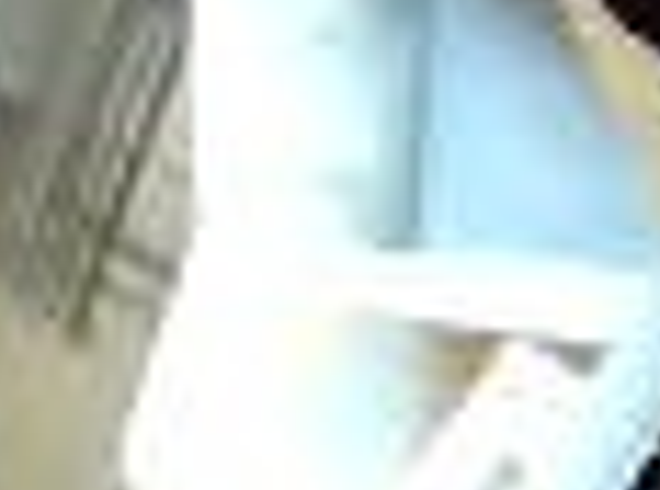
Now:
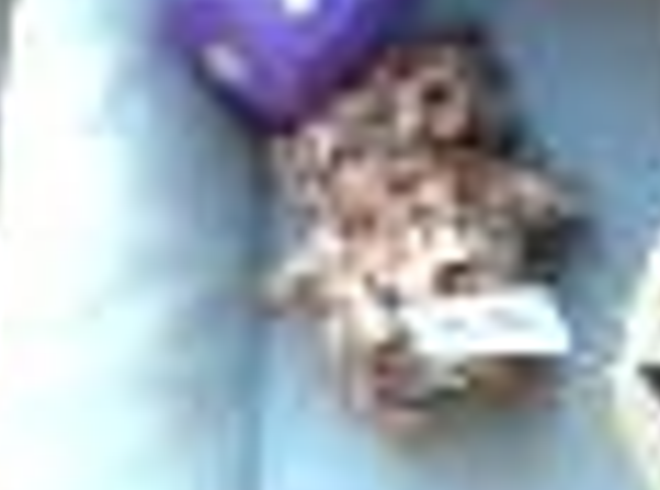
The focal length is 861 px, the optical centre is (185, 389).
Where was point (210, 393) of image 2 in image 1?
out of view
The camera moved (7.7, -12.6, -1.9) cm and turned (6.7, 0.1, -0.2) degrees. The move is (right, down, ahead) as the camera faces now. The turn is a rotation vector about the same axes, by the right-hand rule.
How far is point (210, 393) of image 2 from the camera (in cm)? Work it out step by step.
In image 1: out of view, so can't triangulate
Depth by eye ≈ 37.5 cm
